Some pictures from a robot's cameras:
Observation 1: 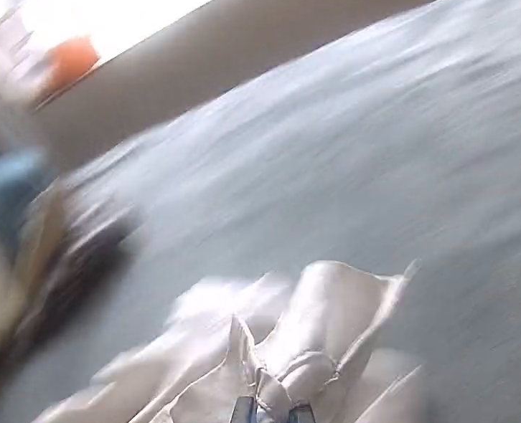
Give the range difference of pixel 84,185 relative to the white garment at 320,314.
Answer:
approx. 36.7 inches
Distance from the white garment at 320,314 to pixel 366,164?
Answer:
approx. 17.0 inches
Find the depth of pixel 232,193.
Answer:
approx. 26.9 inches
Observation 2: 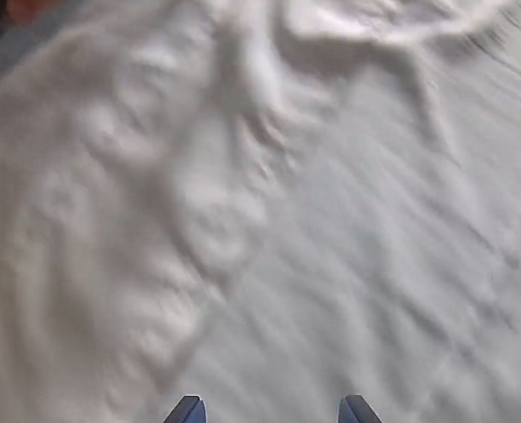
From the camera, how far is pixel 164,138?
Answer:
approx. 12.0 inches
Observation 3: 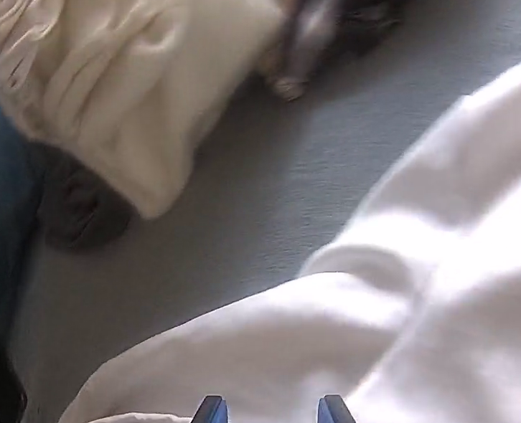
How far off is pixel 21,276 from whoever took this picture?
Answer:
approx. 28.2 inches
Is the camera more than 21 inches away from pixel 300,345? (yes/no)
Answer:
no
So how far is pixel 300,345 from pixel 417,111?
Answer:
approx. 5.5 inches
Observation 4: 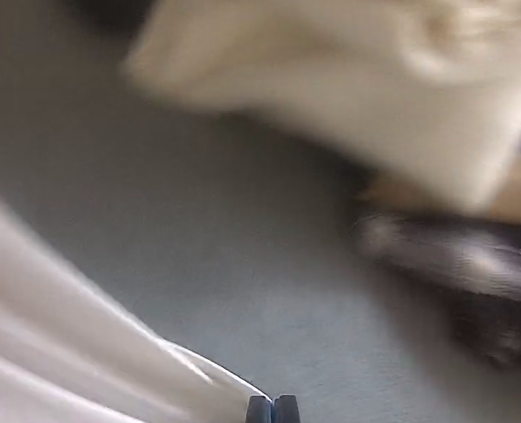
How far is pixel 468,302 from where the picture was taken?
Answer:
approx. 9.2 inches
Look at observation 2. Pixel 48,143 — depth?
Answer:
approx. 12.4 inches
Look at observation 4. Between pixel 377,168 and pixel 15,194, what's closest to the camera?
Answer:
pixel 15,194
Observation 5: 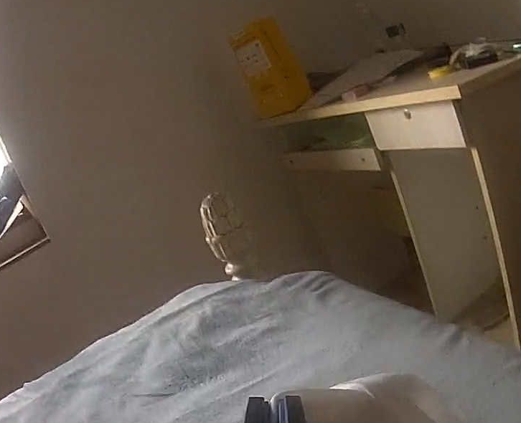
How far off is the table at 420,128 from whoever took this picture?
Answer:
approx. 41.2 inches
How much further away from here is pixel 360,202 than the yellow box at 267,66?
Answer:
approx. 10.1 inches
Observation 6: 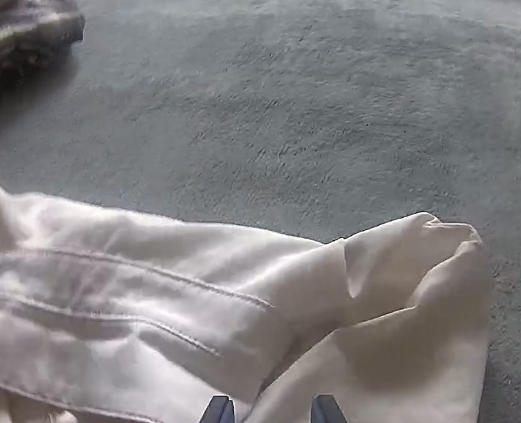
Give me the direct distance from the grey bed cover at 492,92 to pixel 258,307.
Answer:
approx. 10.2 inches
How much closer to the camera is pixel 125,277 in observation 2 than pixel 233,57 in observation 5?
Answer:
52.4 inches
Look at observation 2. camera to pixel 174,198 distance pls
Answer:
approx. 11.2 inches
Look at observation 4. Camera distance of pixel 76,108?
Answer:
approx. 10.4 inches
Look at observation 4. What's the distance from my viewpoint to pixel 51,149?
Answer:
approx. 9.4 inches
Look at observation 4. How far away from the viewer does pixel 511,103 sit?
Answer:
approx. 9.0 inches
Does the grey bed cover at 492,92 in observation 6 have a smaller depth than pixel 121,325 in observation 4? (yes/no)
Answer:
no
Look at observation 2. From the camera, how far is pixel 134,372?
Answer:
approx. 9.3 inches
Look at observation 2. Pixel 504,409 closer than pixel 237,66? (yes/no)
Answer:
yes
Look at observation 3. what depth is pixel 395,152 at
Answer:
approx. 11.2 inches
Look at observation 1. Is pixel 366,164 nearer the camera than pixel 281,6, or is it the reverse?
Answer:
pixel 366,164
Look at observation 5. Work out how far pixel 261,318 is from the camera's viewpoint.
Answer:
approx. 29.1 inches
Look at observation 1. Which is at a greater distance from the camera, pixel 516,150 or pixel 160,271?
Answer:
pixel 160,271
